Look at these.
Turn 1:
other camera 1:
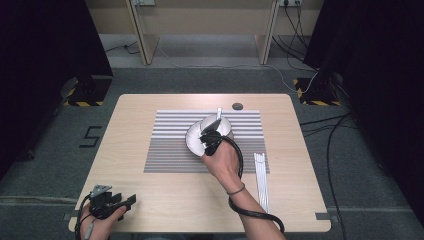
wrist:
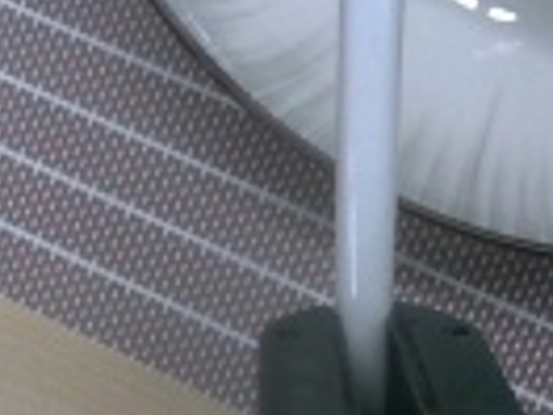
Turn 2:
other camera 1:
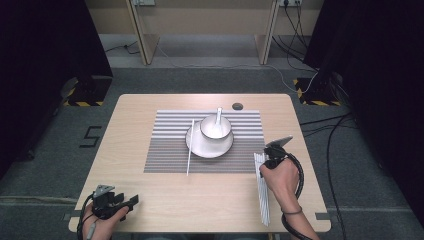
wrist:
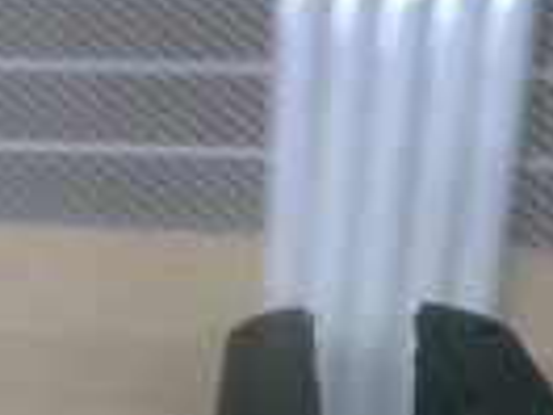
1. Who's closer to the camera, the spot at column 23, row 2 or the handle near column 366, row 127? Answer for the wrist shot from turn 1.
handle near column 366, row 127
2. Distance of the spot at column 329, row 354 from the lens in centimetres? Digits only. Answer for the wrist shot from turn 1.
9.1
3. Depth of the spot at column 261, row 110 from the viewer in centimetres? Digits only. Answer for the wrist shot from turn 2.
14.3
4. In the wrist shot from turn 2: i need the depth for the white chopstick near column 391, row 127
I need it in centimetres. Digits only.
13.2
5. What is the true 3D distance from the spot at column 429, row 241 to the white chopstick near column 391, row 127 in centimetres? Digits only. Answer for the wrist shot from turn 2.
1.7
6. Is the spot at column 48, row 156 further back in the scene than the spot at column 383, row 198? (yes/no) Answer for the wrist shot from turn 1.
yes
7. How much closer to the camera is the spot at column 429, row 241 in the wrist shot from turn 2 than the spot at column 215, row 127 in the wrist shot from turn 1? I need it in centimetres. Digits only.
4.2
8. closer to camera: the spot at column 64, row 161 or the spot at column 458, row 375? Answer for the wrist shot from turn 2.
spot at column 458, row 375
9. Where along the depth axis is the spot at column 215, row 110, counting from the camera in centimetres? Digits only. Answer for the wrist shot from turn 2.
14.4
